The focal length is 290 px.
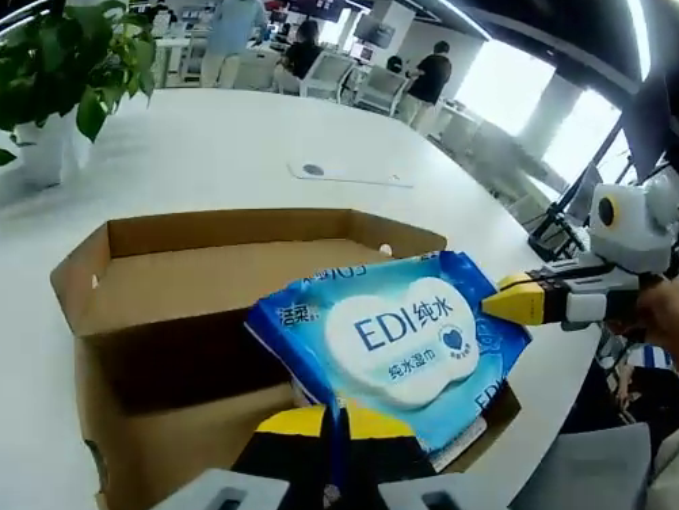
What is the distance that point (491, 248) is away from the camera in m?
0.57

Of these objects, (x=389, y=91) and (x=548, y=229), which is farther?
(x=389, y=91)

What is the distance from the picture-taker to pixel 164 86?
2235 millimetres

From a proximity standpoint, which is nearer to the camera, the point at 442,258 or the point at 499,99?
the point at 442,258

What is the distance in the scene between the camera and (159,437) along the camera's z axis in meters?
0.15

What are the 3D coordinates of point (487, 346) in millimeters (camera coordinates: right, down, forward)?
(100, 60, 167)

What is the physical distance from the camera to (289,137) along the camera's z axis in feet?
1.99

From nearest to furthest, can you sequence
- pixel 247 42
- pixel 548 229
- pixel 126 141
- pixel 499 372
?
pixel 499 372 < pixel 126 141 < pixel 548 229 < pixel 247 42

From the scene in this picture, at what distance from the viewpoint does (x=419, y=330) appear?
0.500 ft

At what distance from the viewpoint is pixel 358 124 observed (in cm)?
88.2

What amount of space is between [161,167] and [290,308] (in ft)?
1.32

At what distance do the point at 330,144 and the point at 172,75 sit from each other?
290.9 centimetres

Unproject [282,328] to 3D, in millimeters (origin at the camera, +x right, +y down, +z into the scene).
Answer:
(-26, 34, 127)

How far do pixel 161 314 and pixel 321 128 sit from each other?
69.6 cm

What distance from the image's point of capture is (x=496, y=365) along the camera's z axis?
15.7 centimetres

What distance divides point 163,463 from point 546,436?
452 mm

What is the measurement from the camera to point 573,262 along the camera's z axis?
7.38 inches

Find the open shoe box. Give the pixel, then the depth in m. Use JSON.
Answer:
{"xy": [148, 284], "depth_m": 0.181}
